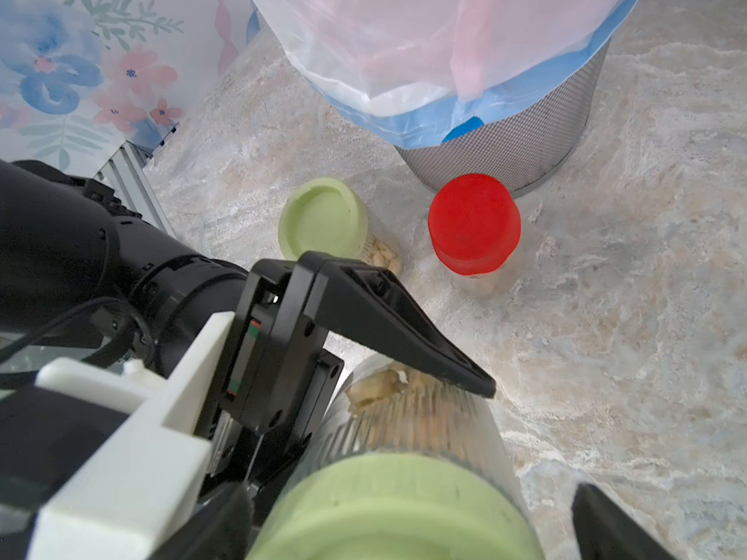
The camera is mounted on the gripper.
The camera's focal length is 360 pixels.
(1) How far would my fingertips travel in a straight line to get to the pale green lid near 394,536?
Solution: About 2.0 cm.
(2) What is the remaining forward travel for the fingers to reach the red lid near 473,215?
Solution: About 20.7 cm.
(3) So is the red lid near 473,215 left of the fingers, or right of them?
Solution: Right.
